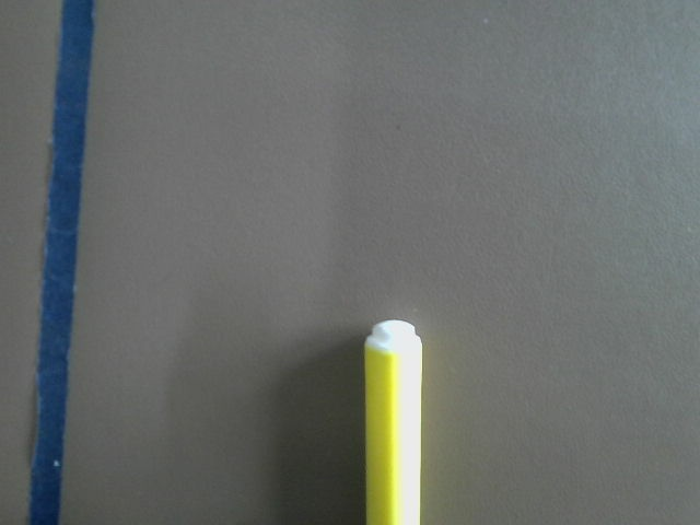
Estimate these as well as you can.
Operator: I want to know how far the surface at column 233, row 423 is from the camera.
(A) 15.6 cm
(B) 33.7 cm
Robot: (A) 15.6 cm
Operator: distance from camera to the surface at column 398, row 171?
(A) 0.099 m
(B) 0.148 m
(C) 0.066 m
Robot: (B) 0.148 m
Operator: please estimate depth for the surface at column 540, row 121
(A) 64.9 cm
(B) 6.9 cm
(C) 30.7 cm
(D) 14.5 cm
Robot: (D) 14.5 cm
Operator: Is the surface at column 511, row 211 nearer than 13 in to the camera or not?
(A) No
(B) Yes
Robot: (B) Yes
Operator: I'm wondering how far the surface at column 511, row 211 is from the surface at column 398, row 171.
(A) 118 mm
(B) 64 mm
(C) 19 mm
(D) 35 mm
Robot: (D) 35 mm
